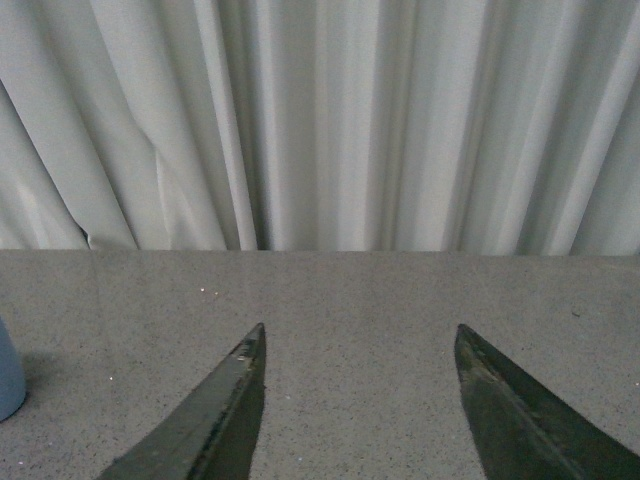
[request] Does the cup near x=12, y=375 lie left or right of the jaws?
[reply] left
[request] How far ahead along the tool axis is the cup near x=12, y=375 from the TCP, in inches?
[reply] approx. 7.7 in
